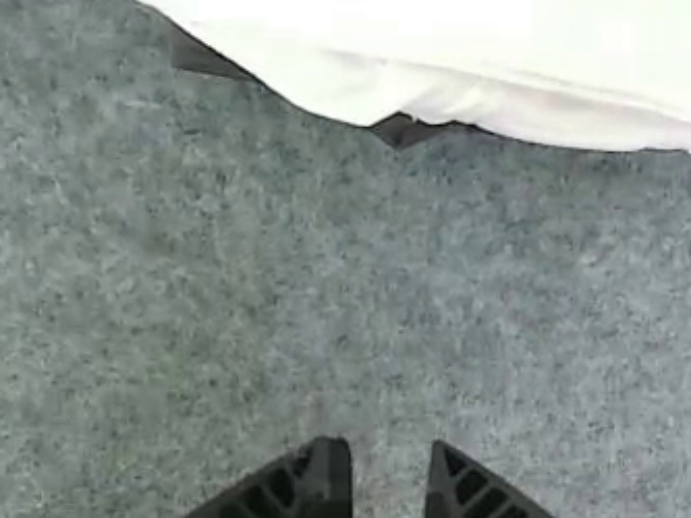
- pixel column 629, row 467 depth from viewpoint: 26 cm.
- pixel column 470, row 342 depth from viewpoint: 25 cm.
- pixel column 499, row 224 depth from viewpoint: 24 cm.
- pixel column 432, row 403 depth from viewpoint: 25 cm.
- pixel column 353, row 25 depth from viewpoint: 17 cm.
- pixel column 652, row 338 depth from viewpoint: 25 cm.
